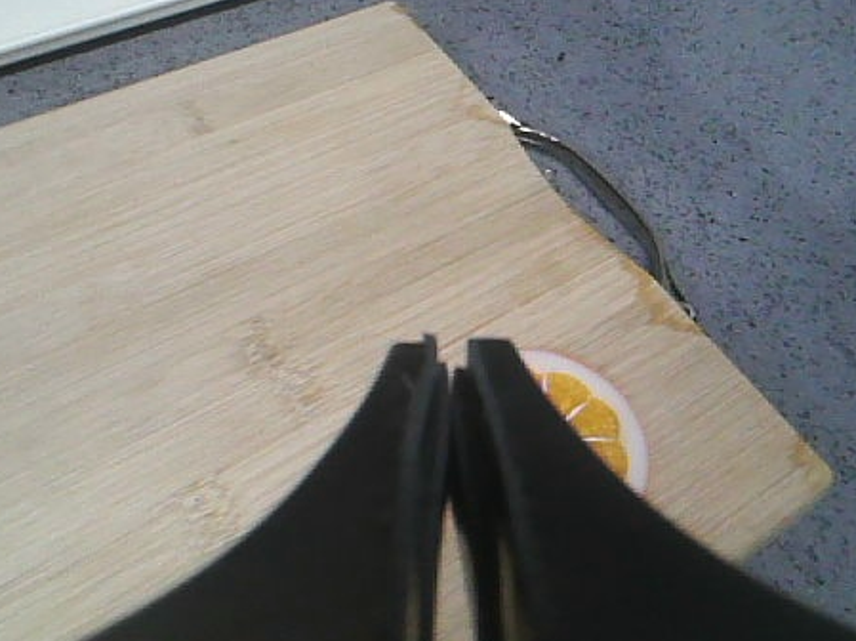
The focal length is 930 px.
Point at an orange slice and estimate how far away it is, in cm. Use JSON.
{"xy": [582, 393], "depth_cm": 26.5}
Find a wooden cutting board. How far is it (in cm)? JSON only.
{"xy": [119, 304], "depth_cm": 27.8}
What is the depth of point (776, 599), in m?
0.066
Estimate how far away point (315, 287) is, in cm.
28.7
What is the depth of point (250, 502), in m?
0.242
